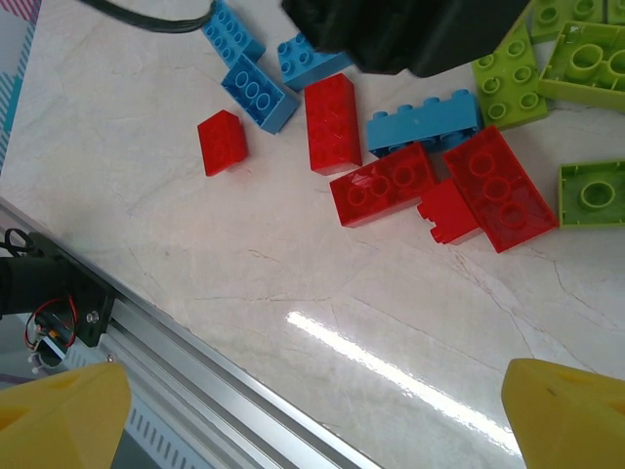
- Which half of the frame is the worse place to drop a tool that must not touch the bigger green brick at x=506, y=73, right or left?
- Right.
- Which direction of camera yaw, right or left, would take the bigger green brick at x=506, y=73 farther from the middle of the image?
- Left.
